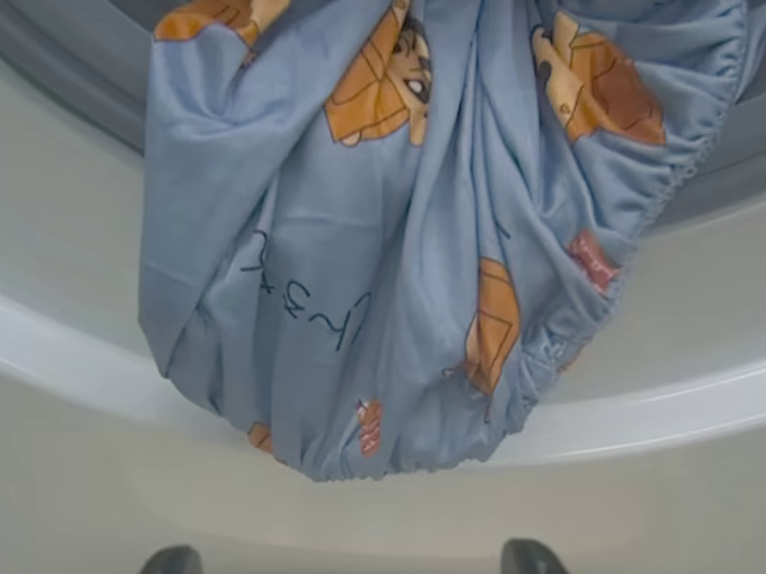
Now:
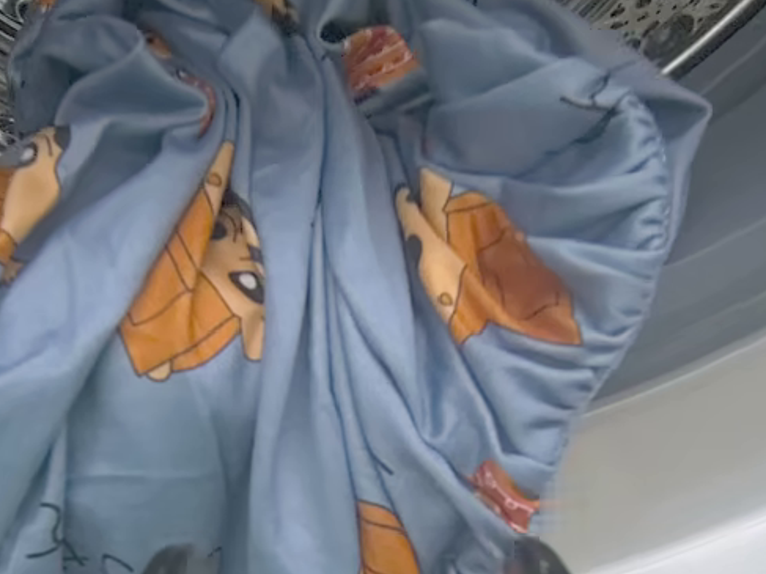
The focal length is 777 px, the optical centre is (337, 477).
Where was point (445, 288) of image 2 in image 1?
[566, 101]
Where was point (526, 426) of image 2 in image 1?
[615, 207]
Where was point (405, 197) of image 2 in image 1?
[540, 34]
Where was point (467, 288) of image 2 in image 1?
[583, 101]
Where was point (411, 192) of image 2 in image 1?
[545, 31]
